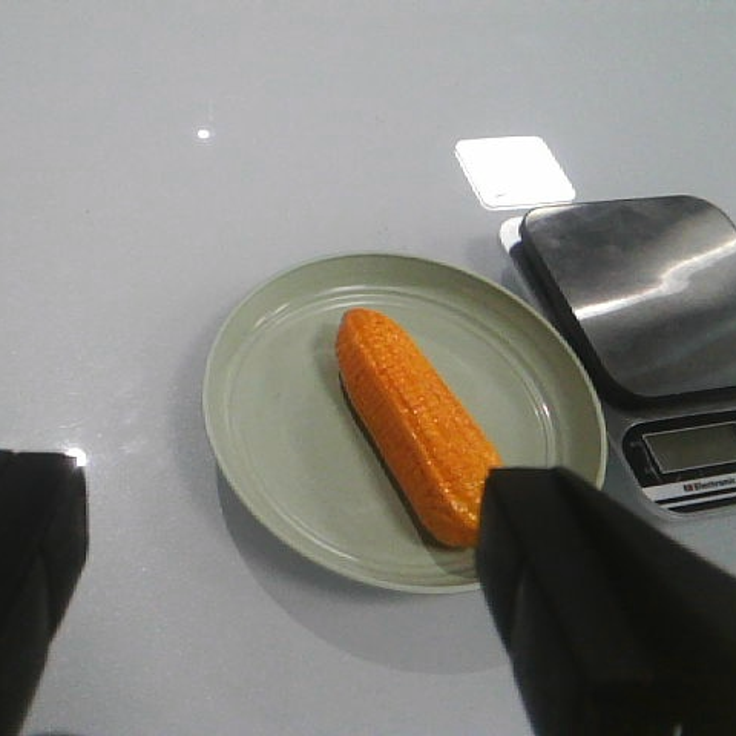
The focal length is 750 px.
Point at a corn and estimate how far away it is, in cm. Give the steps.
Position in the image: (431, 443)
Edges: (377, 448), (458, 400)
Apparent span = sqrt((458 - 377)**2 + (448 - 400)**2) = 94 px
True span ~ 4.4 cm
Distance from the camera = focal length * true span / apparent span = 750 * 4.4 / 94 = 35.1 cm
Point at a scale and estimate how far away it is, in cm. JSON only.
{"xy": [652, 284], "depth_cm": 42.6}
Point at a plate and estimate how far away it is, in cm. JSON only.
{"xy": [298, 460], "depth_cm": 36.9}
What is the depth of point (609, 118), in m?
0.60
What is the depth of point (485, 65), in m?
0.64
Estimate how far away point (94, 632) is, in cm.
31.8
